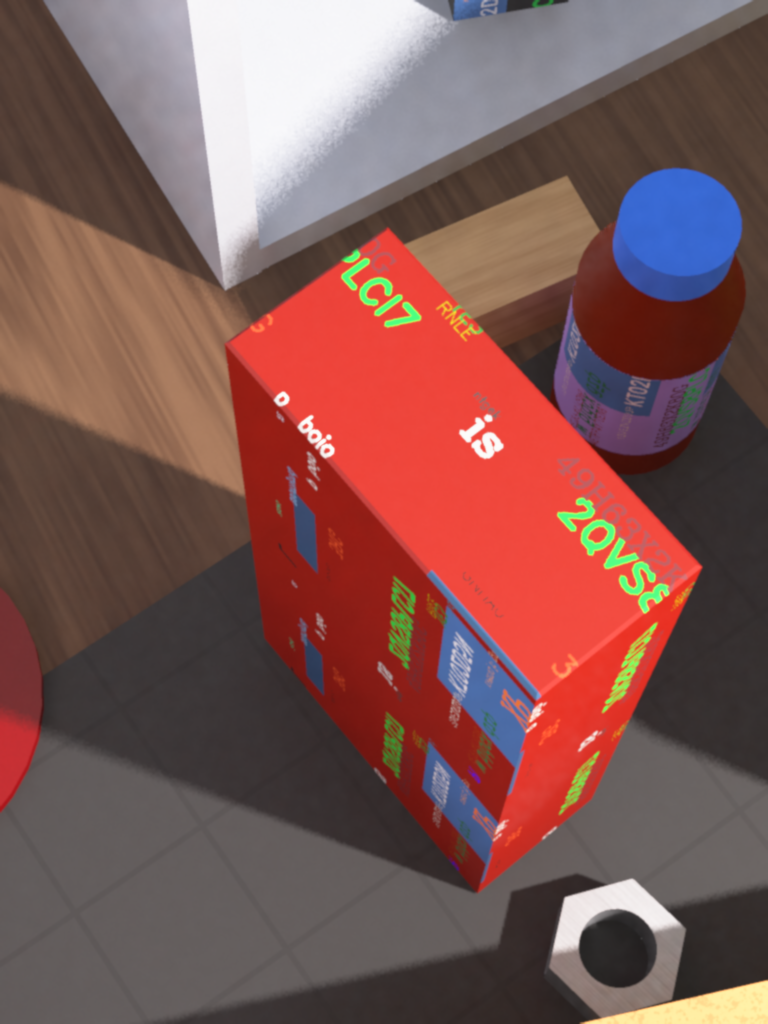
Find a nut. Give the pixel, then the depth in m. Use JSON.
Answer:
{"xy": [633, 914], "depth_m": 0.519}

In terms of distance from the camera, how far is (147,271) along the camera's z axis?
60.3cm

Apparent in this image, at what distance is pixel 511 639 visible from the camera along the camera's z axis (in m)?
0.365

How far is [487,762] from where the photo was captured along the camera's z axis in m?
0.425

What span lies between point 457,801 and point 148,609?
127mm

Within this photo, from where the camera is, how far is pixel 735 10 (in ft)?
2.055

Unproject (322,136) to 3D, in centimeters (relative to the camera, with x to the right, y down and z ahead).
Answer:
(-1.9, -11.4, 60.7)

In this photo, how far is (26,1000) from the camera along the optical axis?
523 millimetres

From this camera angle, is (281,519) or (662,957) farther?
(662,957)

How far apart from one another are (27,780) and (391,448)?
0.212 m

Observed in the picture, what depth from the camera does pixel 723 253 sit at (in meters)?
0.485

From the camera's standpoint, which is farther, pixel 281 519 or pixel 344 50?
pixel 344 50

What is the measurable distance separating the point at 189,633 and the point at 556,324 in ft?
0.475

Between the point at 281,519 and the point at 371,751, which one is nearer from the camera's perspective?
the point at 281,519

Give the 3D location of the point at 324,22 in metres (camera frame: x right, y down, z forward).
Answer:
(-0.019, -0.153, 0.622)

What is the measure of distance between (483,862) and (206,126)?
202mm

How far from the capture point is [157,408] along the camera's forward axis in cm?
58.7

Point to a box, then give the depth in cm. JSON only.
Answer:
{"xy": [444, 555], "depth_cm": 37.0}

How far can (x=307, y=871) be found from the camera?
1.761 ft
